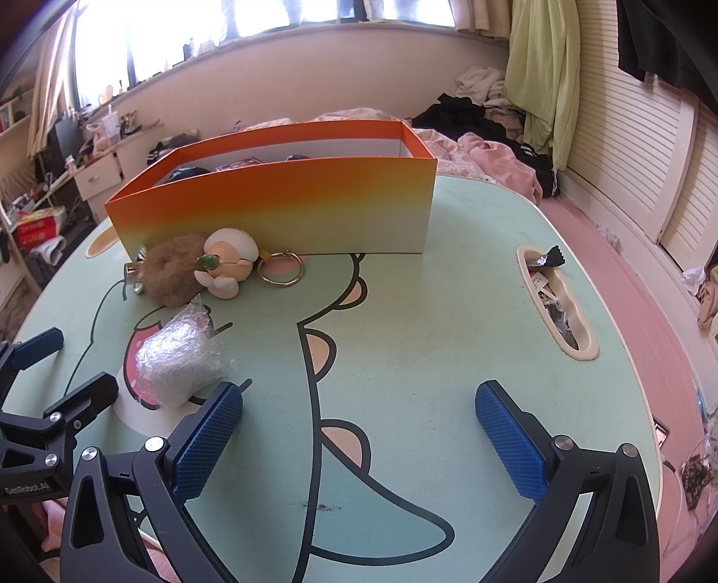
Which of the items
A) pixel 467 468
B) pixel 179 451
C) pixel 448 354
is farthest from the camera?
pixel 448 354

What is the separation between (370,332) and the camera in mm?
152

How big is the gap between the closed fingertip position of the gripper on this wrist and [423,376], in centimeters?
3.2

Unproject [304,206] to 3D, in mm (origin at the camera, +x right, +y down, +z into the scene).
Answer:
(-34, -61, 164)

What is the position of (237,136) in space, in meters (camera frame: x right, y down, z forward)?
(-0.123, -0.169, 0.223)

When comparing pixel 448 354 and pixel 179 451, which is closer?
pixel 179 451

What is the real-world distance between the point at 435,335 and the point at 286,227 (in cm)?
11.8

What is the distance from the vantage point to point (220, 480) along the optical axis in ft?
0.308

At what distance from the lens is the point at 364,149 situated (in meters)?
0.240

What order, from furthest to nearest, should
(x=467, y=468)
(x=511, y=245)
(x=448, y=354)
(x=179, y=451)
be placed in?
(x=511, y=245)
(x=448, y=354)
(x=467, y=468)
(x=179, y=451)

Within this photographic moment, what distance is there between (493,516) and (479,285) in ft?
0.474

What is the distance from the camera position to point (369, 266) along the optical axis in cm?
18.9

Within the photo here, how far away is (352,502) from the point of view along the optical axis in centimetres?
9.3

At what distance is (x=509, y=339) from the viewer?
148 mm

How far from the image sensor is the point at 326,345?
147mm

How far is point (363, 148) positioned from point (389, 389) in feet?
0.731

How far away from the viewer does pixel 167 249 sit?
0.522 feet

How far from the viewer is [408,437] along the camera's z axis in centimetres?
11.3

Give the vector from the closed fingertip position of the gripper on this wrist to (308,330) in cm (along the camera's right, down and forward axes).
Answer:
(-2.9, -2.1, 2.4)

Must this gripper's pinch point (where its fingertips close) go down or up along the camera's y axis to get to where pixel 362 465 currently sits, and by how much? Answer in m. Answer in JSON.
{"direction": "down", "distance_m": 0.034}

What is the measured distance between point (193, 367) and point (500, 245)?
23.5cm

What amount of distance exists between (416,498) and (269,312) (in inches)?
5.09

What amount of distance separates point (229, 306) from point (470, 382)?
0.492 feet

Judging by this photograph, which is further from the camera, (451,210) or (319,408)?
(451,210)

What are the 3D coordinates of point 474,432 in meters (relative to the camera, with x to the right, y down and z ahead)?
(0.055, 0.062, 0.113)

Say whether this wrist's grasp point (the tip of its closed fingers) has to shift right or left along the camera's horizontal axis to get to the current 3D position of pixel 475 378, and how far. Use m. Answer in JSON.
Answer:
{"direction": "right", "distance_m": 0.060}

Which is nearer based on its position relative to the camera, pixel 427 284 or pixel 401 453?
pixel 401 453
